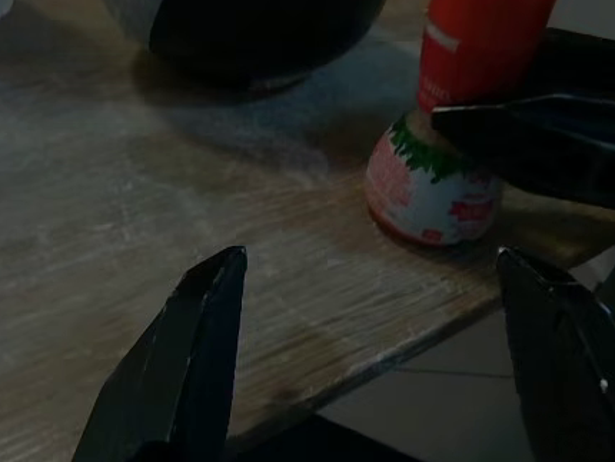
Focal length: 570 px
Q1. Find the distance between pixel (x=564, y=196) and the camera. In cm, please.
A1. 14.0

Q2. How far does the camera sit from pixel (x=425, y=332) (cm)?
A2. 15.2

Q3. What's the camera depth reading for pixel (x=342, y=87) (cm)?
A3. 24.0

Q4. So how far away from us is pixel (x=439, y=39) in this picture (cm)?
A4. 14.0

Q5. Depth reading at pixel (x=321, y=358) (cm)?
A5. 14.3

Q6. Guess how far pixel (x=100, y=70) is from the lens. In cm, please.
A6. 23.1

